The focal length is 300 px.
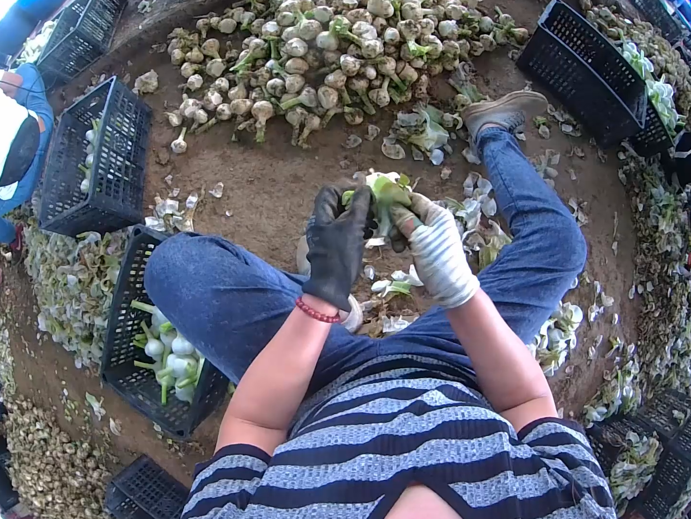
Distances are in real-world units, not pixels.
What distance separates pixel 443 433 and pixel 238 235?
0.726 meters

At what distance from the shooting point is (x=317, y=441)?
23.4 cm

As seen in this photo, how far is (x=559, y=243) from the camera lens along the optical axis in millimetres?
423

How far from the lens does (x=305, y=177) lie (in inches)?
30.25

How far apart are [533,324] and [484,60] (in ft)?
2.783

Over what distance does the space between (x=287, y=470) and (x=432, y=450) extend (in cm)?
12.5

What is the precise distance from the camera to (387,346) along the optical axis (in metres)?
0.456

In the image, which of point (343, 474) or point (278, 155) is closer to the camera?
point (343, 474)

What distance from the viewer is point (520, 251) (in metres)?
0.465

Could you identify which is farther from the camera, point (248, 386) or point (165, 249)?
point (165, 249)

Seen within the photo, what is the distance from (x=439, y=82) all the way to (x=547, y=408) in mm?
864

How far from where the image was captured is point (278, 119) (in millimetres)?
760

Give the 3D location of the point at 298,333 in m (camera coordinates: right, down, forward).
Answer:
(-0.054, 0.086, 0.334)

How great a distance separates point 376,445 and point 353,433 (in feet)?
0.100

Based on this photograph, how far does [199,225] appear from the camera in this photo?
2.613ft

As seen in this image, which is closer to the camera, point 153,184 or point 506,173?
point 506,173

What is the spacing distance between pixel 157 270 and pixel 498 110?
83.8 centimetres

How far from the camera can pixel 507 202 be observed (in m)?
0.557

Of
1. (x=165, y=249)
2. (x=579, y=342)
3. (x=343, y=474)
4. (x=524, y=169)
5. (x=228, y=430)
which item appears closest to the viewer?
(x=343, y=474)

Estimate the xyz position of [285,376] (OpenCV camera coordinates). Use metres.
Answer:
(-0.070, 0.138, 0.324)

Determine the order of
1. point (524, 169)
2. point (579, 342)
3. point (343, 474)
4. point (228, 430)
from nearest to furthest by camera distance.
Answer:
point (343, 474) → point (228, 430) → point (524, 169) → point (579, 342)

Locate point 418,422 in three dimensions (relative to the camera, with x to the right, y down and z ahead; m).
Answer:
(0.072, 0.150, 0.240)

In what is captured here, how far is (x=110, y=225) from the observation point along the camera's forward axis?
2.245 feet
